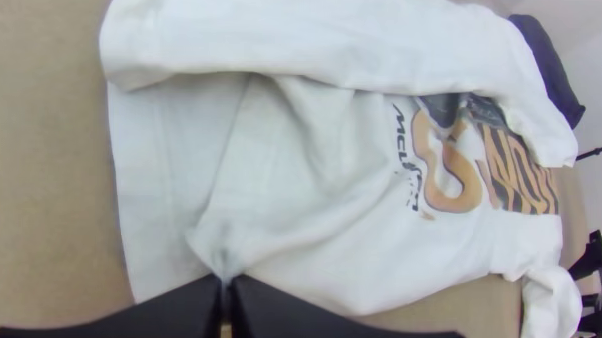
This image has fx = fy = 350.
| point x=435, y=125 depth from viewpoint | 28 centimeters |
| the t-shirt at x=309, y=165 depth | 19 centimeters |
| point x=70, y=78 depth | 15 centimeters |
